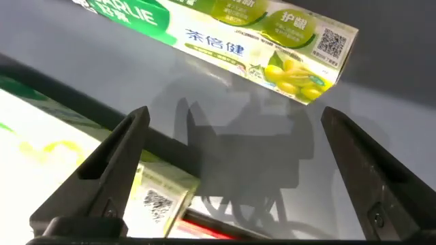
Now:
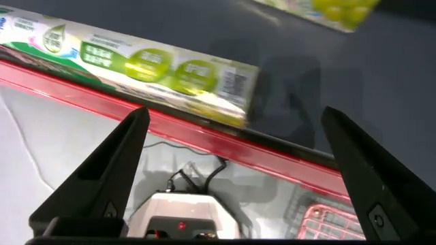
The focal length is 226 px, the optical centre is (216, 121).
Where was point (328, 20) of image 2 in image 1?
[283, 91]
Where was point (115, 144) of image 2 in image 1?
on the gripper
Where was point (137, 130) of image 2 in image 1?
on the gripper
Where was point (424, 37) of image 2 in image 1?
[383, 111]
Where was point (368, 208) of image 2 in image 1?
on the gripper
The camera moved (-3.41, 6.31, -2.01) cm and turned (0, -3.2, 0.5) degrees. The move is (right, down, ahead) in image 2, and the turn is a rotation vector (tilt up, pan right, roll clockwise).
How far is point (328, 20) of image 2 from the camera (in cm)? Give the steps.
Same point in image 1: (283, 91)
Lens distortion: small
With the camera's turn undone = (283, 91) rotated by (0, 3.2, -0.5) degrees = (297, 90)
Parallax in y = 90 - 20 = 70 px
Pixels from centre = 90 - 121 = -31 px
Depth = (focal length * move down - pixels from centre * move ahead) / parallax = (226 * 6.31 - (-31) * (-2.01)) / 70 = (1426.06 - 62.31) / 70 = 1363.75 / 70 = 19.5 cm
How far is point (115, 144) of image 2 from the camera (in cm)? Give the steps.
Same point in image 1: it moves with the camera, so can't triangulate
Depth ~ 9.3 cm
